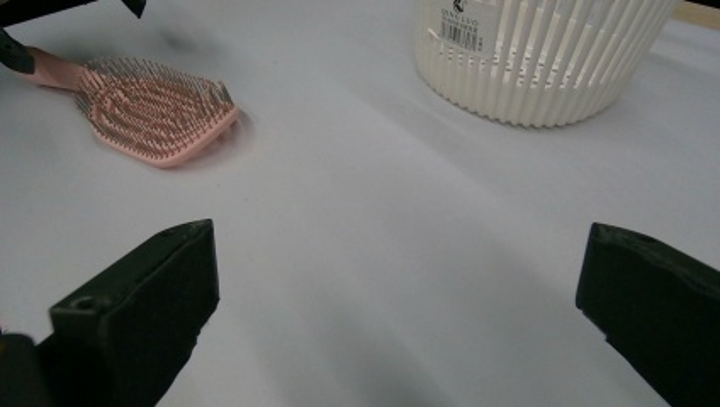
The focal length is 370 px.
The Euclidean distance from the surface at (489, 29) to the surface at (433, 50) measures 5 cm.
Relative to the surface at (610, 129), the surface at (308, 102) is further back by 4 cm.
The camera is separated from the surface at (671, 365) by 7 cm.
